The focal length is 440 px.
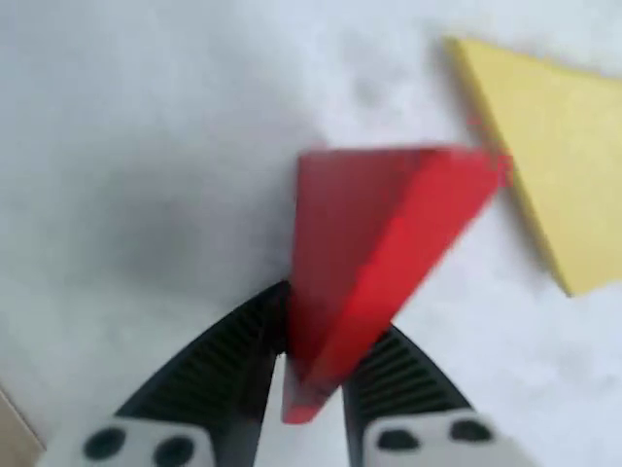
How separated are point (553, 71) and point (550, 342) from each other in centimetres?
7.4

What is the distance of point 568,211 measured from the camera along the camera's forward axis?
0.096m

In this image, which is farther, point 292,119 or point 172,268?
point 172,268

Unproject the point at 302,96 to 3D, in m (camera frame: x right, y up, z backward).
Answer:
(-0.001, 0.027, -0.093)

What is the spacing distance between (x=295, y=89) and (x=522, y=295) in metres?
0.077

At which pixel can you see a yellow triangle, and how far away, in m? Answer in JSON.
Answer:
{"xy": [554, 146], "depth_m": 0.091}

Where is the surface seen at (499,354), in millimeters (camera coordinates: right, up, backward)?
(54, -36, -125)

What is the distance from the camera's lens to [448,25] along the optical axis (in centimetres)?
8.4

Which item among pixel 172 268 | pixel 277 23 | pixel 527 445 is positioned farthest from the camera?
pixel 527 445

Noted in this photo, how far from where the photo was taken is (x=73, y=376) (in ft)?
0.466

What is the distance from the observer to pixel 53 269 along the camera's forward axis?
12.1 cm

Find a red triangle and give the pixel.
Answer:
(374, 257)

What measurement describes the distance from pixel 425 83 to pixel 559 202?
3.9cm

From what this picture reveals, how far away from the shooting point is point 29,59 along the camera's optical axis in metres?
0.094

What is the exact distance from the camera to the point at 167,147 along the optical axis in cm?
10.1

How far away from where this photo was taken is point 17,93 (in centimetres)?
9.8

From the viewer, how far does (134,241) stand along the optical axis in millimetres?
114

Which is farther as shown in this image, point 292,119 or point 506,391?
point 506,391

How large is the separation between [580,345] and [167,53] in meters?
0.127
